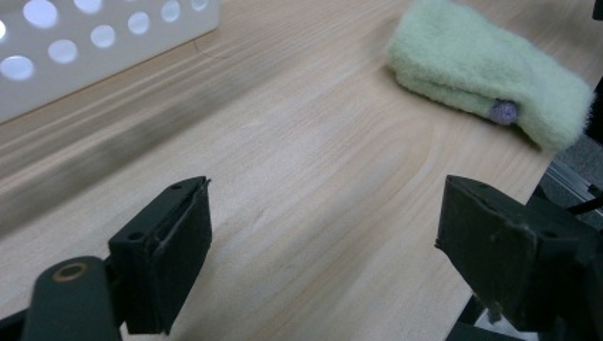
The z-distance from the camera to the mitten @ column 482, row 70 is one hundred fifty-eight millimetres.
Along the camera's viewing axis, the point at column 322, row 115 is one hundred fifty-one millimetres out.
From the lens, the point at column 218, row 157 is about one hundred twenty-nine millimetres away.
Going straight from the point at column 174, row 114 to the mitten @ column 482, row 70 covers one hundred fifty-three millimetres.
The range from the camera to the point at column 417, row 91 is one hundred seventy millimetres.
The depth at the point at column 174, row 114 is one hundred thirty-four millimetres.
Given the point at column 548, row 299 and the point at column 51, row 111, the farther one from the lens is the point at column 51, row 111.
From where the picture was taken, the point at column 248, row 225 is about one hundred eighteen millimetres away.
